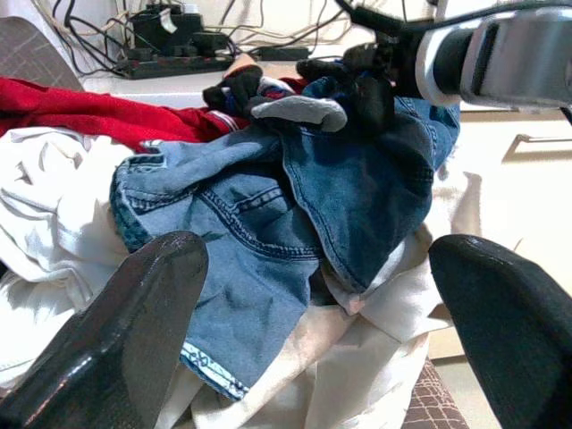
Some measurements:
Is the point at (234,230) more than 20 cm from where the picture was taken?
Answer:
yes
